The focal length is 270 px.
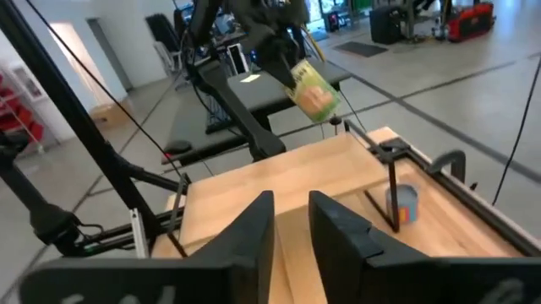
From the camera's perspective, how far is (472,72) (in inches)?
116.87

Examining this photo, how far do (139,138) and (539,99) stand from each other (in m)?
4.431

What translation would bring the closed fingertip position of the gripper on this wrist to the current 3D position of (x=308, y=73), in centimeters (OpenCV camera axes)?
(5.8, -15.5, 35.2)

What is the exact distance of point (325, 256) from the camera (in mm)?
87

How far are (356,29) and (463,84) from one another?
140.70 inches

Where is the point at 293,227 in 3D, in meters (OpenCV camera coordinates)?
(0.060, 0.172, 0.646)

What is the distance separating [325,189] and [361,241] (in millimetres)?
446

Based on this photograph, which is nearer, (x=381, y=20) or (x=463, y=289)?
(x=463, y=289)

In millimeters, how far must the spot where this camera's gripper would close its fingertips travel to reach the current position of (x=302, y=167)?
476

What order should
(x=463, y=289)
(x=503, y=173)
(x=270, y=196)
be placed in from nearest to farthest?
(x=463, y=289)
(x=270, y=196)
(x=503, y=173)

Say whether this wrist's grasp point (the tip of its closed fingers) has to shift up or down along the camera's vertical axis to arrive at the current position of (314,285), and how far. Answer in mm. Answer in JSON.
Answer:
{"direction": "down", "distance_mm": 225}

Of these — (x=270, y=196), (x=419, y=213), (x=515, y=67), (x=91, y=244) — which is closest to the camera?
(x=270, y=196)

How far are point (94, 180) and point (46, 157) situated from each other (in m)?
2.133

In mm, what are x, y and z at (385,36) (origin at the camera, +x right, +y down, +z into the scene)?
(2017, -2020, 4686)

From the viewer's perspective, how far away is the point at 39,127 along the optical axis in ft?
16.188

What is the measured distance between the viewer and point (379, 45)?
480.8 cm

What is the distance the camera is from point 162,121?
161.12 inches

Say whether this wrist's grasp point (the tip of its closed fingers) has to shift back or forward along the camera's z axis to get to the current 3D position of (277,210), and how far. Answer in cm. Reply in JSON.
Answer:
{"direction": "forward", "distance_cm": 38.2}

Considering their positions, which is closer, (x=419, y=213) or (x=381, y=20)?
(x=419, y=213)

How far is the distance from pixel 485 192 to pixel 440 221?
4.787 feet

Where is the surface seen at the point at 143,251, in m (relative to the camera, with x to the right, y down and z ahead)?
(-0.312, 0.242, 0.685)

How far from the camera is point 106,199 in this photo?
2.825 metres

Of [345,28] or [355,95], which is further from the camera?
[345,28]

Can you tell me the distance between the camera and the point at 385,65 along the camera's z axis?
12.746 feet

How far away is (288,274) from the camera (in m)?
0.543

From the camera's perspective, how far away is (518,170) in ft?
5.591

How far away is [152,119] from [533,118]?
4424 millimetres
